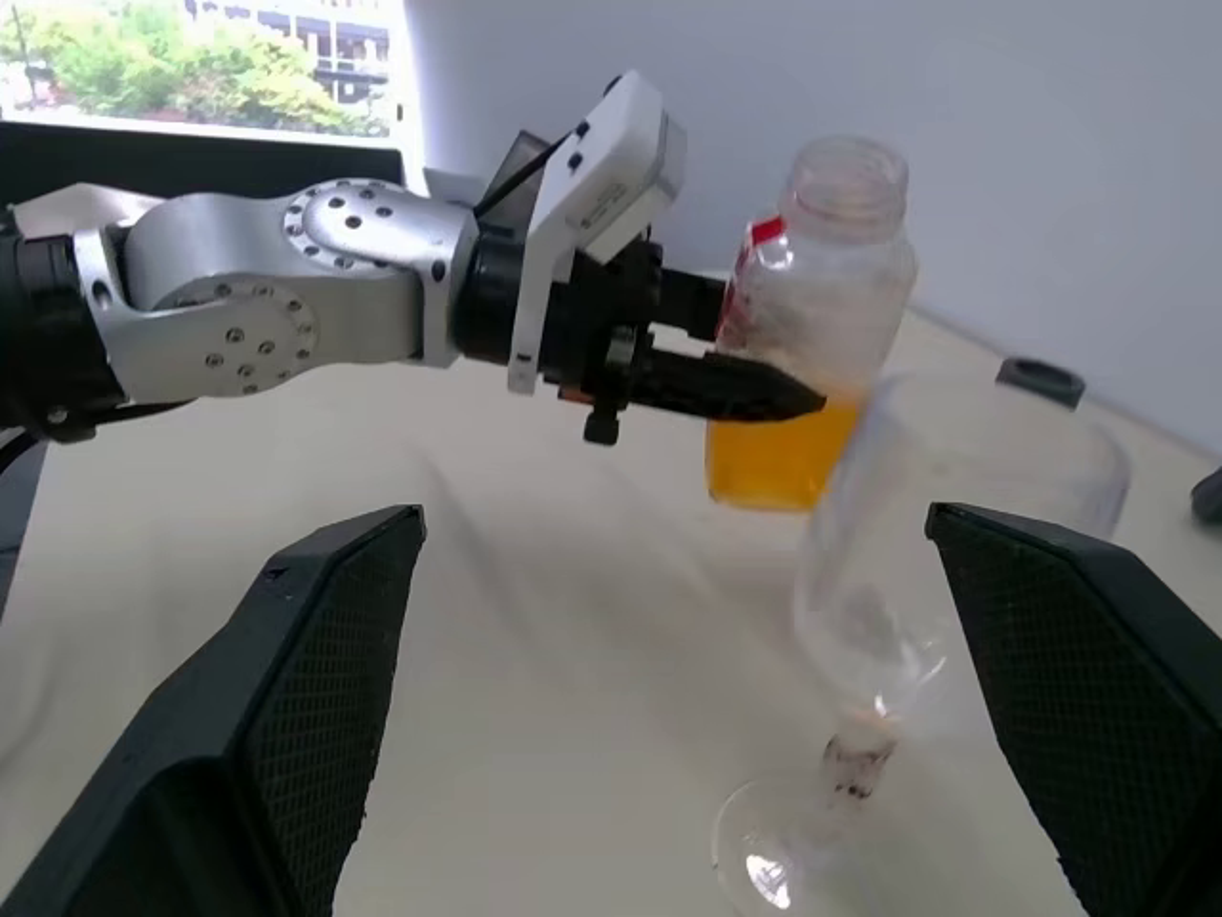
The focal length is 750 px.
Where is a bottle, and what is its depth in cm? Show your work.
Location: (825, 272)
Endpoints: (726, 296), (886, 354)
Size in the image = √((886 - 726)² + (354 - 296)²) = 170 px
Actual size ≈ 6.2 cm
Distance = focal length × actual size / size in the image = 750 × 6.2 / 170 = 27.4 cm
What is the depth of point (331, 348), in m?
0.26
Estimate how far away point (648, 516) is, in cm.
42.1
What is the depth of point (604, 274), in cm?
25.5
